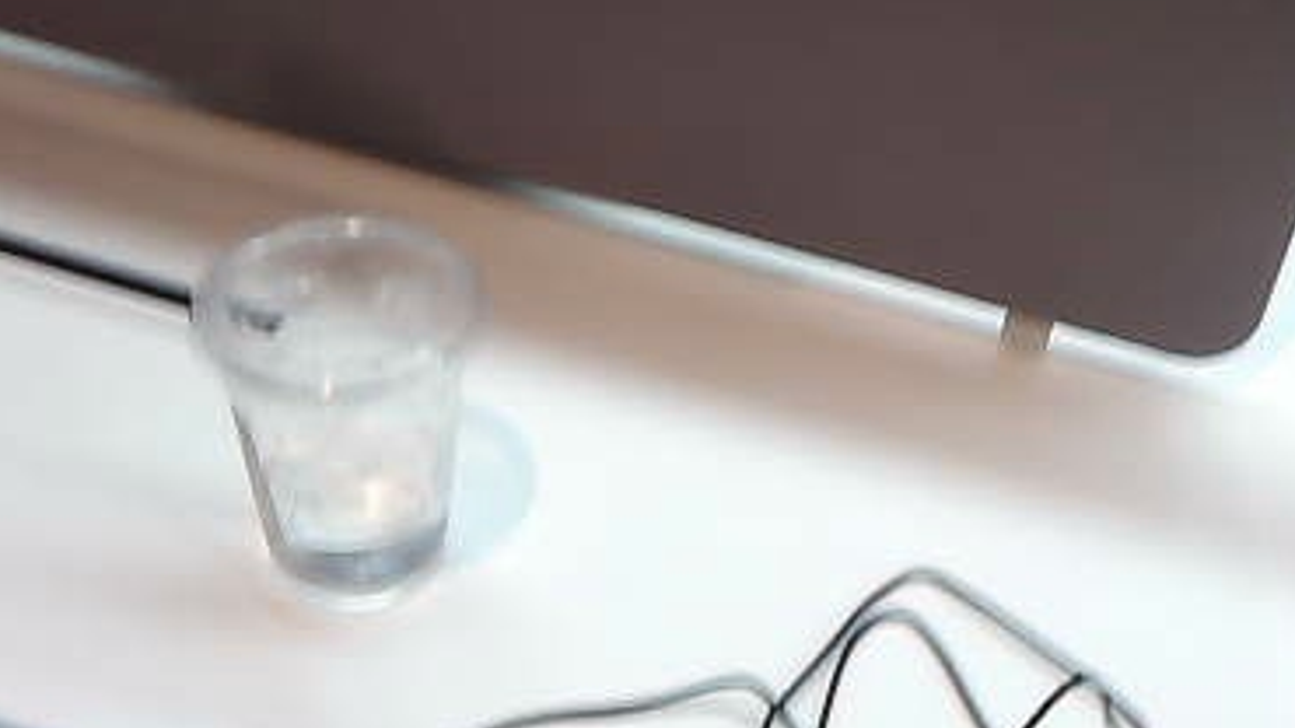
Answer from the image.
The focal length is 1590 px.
The real-world length of the labelled cup at (334,327) comes to approximately 13.8 centimeters.
The width of the labelled cup at (334,327) is 7.8 centimeters.
The distance between the lens and the labelled cup at (334,327) is 54.4 centimeters.
